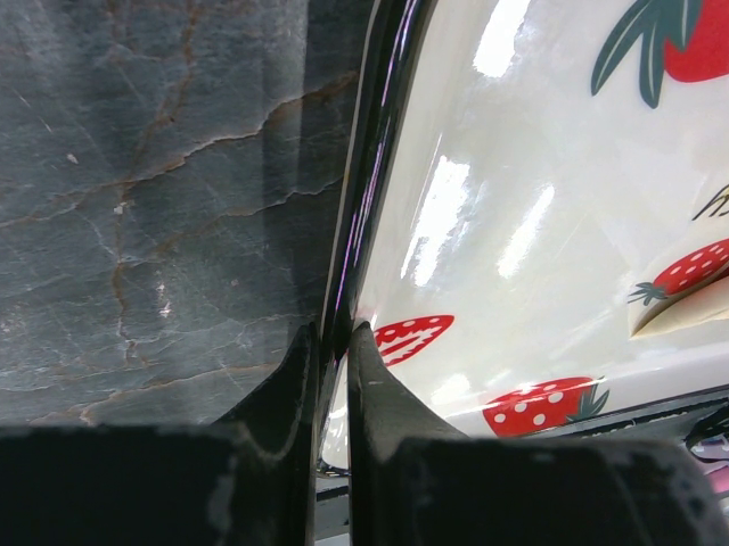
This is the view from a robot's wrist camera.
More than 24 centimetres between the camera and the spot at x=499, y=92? Nope.
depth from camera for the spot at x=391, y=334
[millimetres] 174 millimetres, roughly.
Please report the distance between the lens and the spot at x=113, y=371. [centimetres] The spot at x=113, y=371 sits about 14.5 centimetres away.
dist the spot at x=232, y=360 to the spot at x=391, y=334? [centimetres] It's about 5.5 centimetres.
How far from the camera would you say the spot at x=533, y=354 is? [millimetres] Looks like 226 millimetres.
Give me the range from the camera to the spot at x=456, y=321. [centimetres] The spot at x=456, y=321 sits about 18.0 centimetres away.
